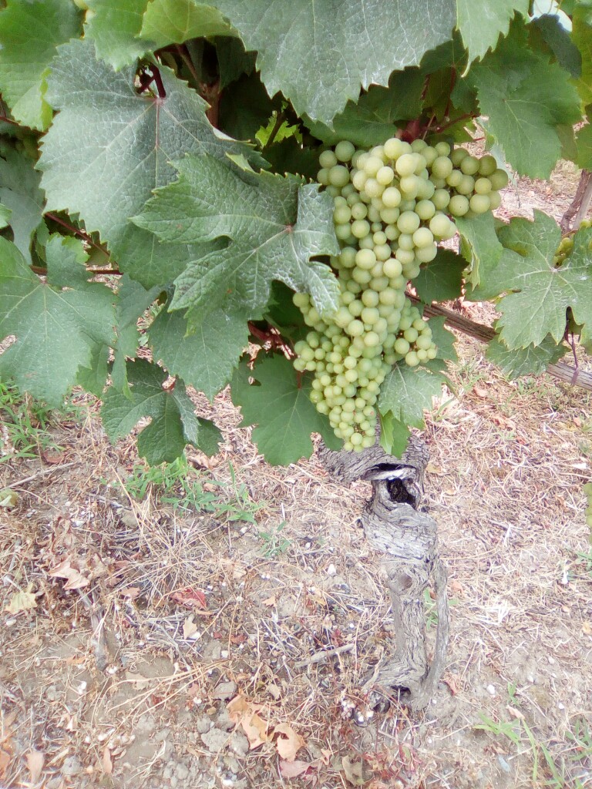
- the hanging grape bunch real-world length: 8.1 inches
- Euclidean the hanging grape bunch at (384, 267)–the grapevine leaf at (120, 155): 7.4 inches
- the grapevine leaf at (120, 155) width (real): 6.3 inches
